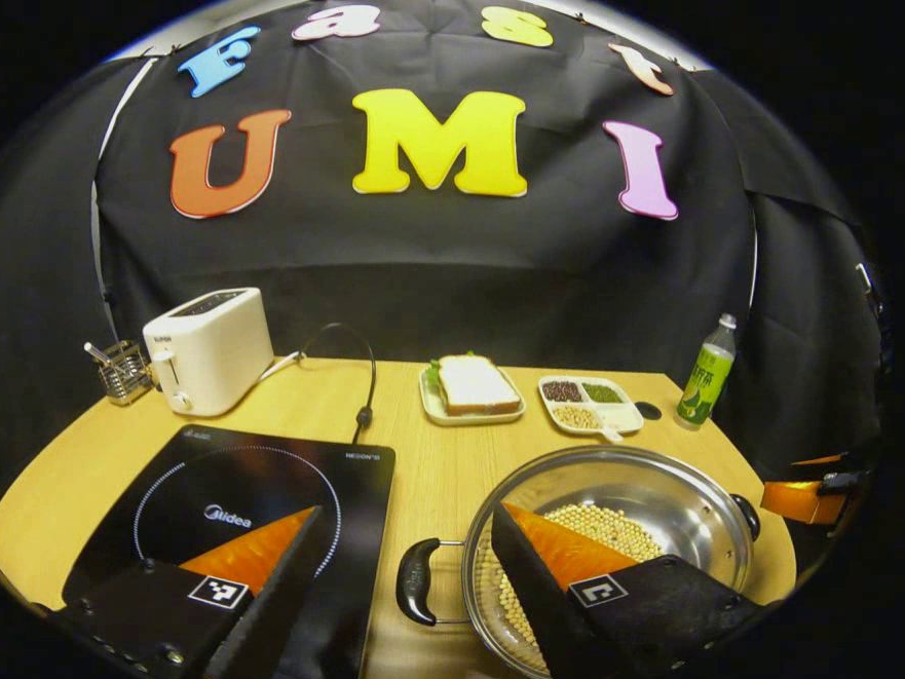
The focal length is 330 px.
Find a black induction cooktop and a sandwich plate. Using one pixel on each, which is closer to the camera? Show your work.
Black induction cooktop: at (213, 494), depth ≈ 22.9 cm
Sandwich plate: at (472, 388), depth ≈ 42.1 cm
Depths: 22.9 < 42.1
Answer: black induction cooktop
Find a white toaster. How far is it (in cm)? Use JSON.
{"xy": [210, 349], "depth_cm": 36.0}
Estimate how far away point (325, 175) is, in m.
0.49
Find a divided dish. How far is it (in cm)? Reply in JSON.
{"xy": [591, 403], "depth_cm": 41.9}
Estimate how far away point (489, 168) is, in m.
0.48
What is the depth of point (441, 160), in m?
0.47
